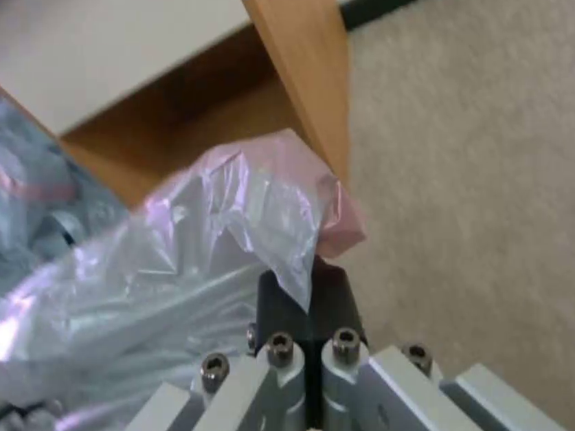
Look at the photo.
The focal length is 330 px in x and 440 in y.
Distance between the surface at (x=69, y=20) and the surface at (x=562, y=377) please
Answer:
611 mm
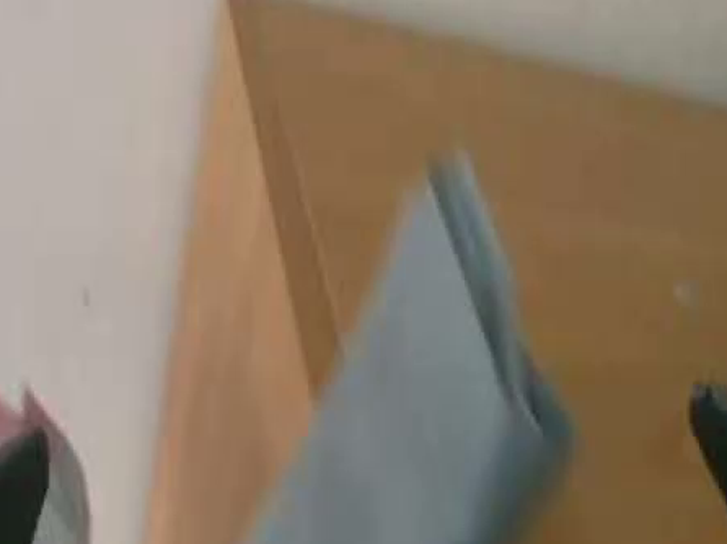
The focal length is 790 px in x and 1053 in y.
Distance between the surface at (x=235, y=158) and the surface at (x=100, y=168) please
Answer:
97 mm
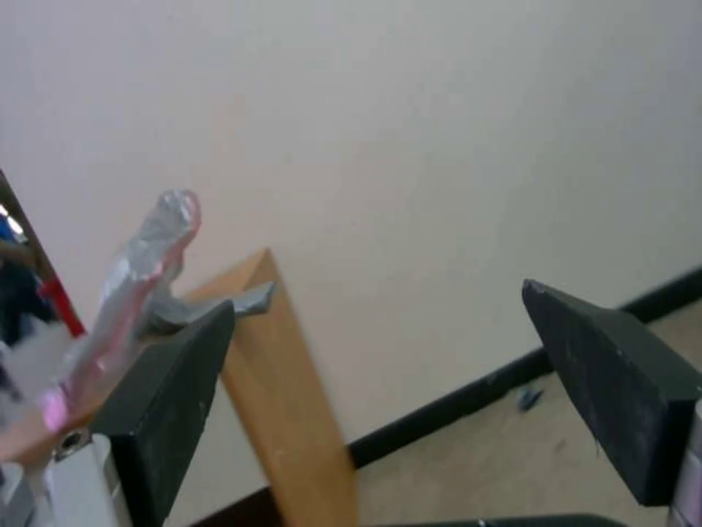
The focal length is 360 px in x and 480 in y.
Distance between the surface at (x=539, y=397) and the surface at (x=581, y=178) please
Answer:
353 mm
